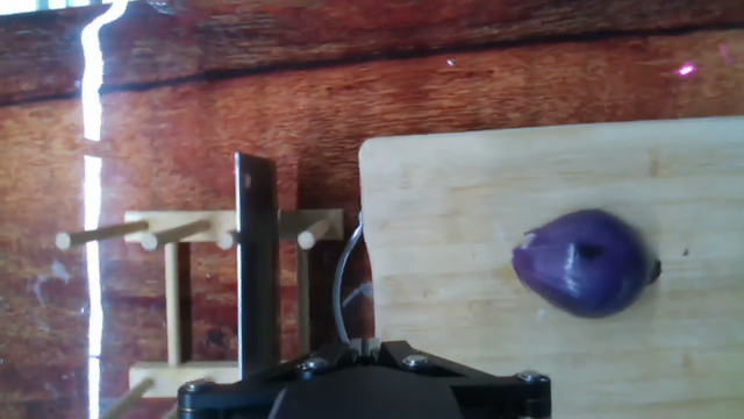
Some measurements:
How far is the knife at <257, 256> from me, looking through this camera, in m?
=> It's 0.320 metres away.
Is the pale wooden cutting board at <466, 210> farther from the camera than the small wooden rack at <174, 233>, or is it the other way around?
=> The pale wooden cutting board, it's more distant.
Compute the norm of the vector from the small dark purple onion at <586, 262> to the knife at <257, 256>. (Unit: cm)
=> About 21.0 centimetres, straight-line.
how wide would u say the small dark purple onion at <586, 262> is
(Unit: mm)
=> My estimate is 72 millimetres.
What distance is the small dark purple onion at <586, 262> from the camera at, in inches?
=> 13.4 inches or so.
